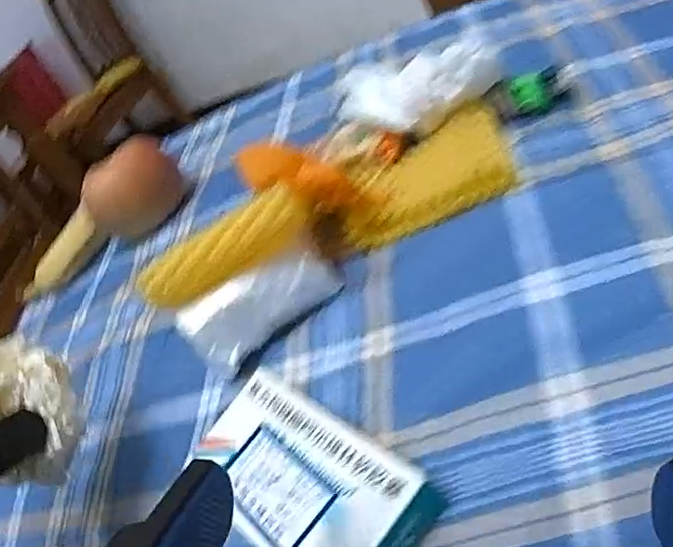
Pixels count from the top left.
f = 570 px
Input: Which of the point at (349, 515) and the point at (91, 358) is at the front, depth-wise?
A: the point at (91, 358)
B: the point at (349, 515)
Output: B
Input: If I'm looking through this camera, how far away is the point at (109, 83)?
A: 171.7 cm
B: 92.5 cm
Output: A
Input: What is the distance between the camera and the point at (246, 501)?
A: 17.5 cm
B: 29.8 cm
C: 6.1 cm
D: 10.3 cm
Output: A
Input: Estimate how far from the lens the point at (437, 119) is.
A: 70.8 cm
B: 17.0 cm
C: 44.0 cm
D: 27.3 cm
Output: D
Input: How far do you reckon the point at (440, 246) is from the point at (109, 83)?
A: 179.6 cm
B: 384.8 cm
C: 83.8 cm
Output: A
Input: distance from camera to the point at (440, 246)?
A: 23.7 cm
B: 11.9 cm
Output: A
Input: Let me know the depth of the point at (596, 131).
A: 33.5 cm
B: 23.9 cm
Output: B
